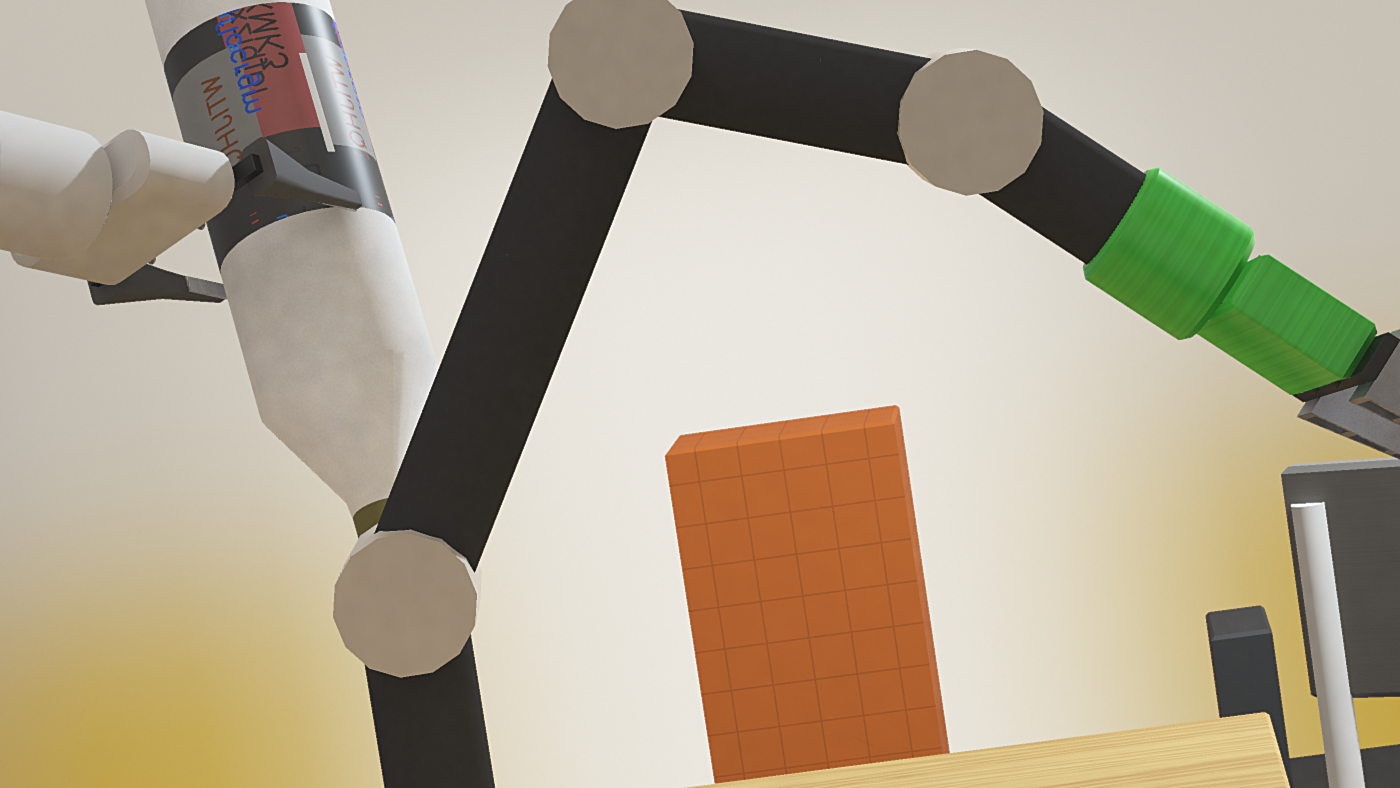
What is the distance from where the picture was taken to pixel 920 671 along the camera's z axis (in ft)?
15.203

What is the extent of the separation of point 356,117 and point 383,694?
0.472m

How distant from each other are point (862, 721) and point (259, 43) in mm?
2834

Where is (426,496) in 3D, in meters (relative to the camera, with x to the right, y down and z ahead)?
(-0.104, 0.039, 1.499)

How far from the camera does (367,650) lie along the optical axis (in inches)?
58.81

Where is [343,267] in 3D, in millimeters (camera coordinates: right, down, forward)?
(-168, -60, 1853)

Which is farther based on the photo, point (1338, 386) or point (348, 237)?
point (348, 237)

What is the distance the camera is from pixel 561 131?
4.879ft

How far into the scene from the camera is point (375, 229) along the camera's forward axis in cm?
187.5

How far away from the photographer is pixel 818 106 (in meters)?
1.493

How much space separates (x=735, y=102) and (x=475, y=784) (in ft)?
0.920

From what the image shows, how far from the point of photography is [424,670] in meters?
1.495

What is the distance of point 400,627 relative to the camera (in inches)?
58.79

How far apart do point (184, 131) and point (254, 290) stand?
0.341 ft

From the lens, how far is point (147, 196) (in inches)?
69.57

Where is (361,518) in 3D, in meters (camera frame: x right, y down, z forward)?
(-0.158, 0.058, 1.838)

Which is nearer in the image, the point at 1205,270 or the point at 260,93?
the point at 1205,270

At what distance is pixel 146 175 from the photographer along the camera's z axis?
1757 millimetres

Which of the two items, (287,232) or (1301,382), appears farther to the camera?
(287,232)

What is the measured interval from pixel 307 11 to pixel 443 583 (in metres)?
0.507

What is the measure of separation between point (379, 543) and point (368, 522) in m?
0.346
